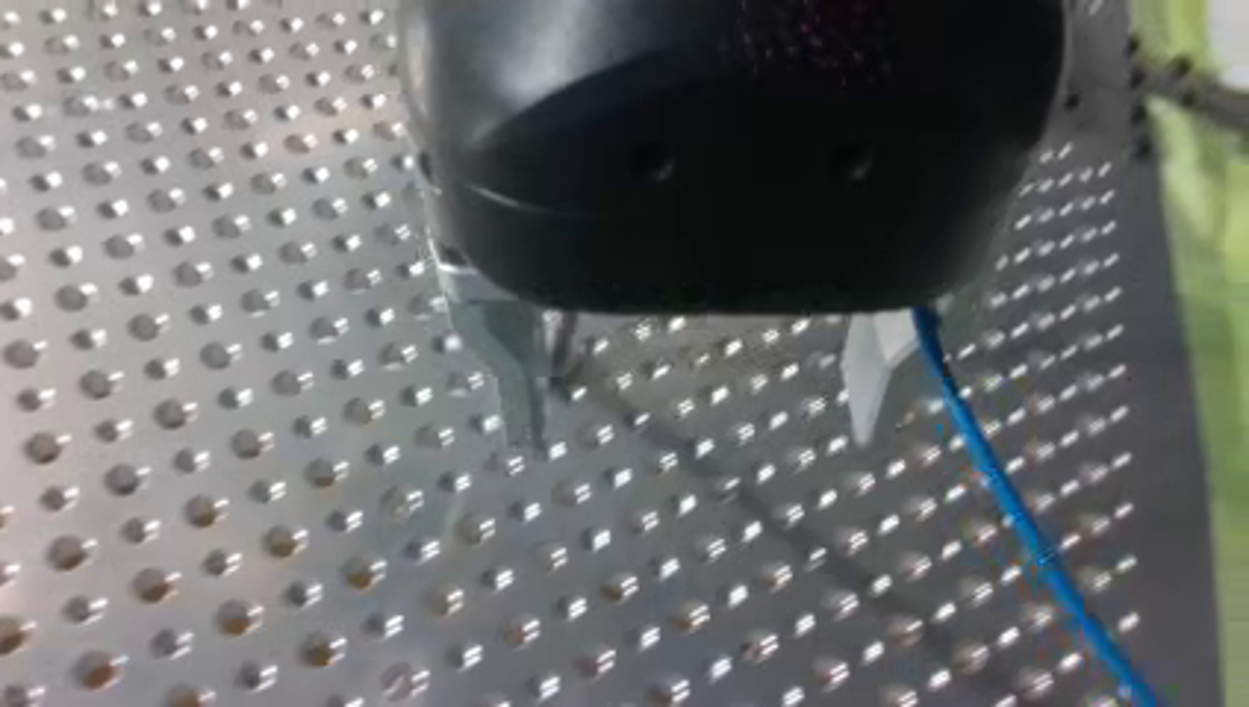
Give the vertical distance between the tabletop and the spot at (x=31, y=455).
0.0 centimeters
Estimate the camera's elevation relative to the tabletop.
21.7 centimeters
